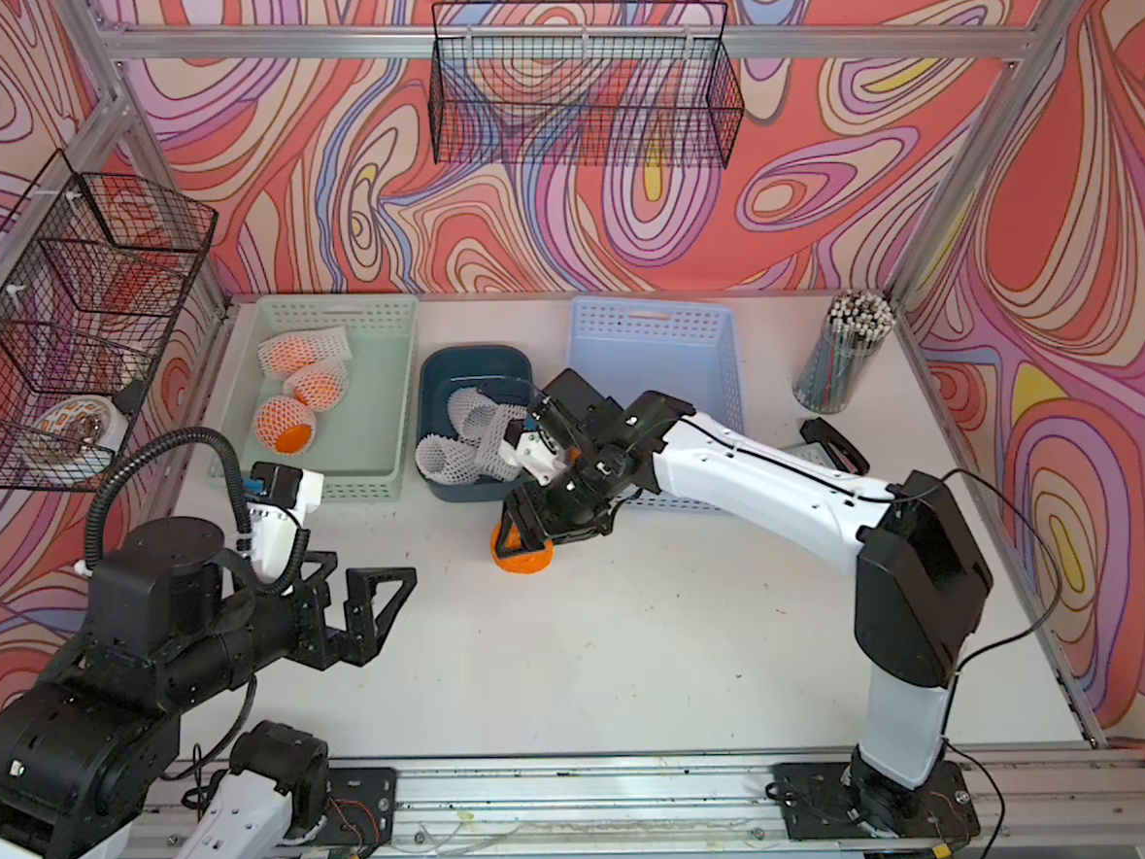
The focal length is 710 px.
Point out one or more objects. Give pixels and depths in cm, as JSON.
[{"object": "cup of pencils", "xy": [825, 382], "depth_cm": 102.2}, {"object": "netted orange left middle", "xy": [286, 428], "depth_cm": 97.5}, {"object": "netted orange back left", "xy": [282, 354], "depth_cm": 106.6}, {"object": "dark teal plastic tub", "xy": [501, 371], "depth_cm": 107.5}]
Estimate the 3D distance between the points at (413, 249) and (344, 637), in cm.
78.1
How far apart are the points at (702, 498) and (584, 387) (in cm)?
16.5
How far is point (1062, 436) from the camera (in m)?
0.88
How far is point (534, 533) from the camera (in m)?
0.72
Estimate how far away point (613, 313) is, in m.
1.12
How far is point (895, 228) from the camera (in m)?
1.17
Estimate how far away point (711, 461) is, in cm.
57.2
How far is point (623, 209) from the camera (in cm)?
114.0
